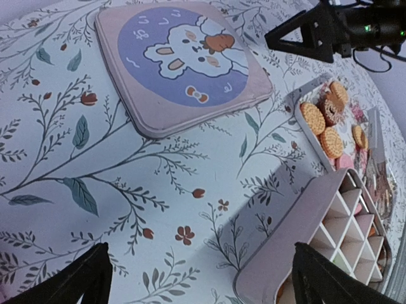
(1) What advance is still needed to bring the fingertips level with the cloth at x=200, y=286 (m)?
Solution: 0.032 m.
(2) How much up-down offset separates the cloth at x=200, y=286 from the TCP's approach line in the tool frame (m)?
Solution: Down by 0.088 m.
